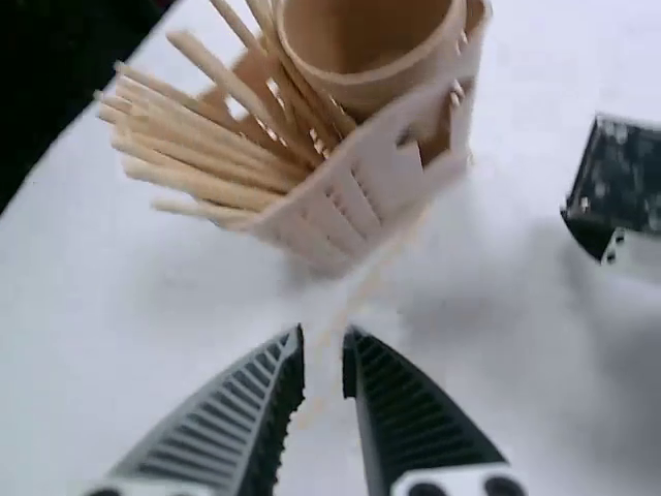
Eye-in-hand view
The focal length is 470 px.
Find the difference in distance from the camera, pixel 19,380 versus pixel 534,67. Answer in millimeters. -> 75 mm
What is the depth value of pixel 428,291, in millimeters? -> 319 mm
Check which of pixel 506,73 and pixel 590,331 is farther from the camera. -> Pixel 506,73
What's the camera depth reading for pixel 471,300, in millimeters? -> 309 mm
